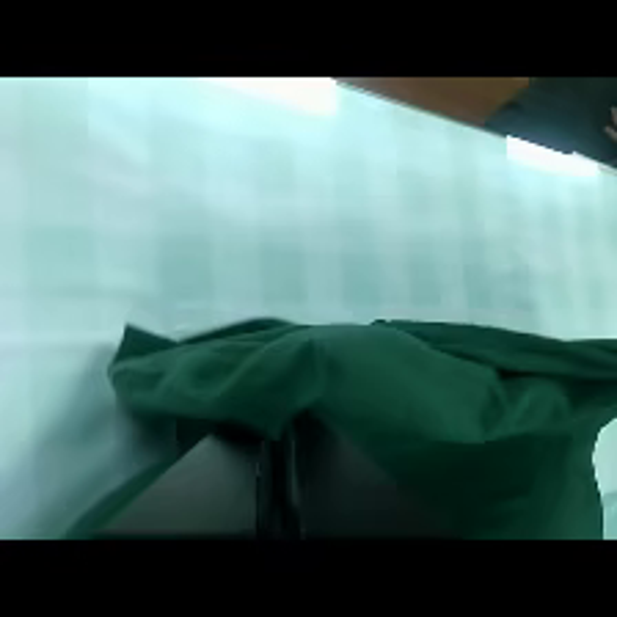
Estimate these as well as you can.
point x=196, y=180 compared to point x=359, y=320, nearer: point x=196, y=180
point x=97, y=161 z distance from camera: 381 millimeters
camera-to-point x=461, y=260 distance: 583 millimeters
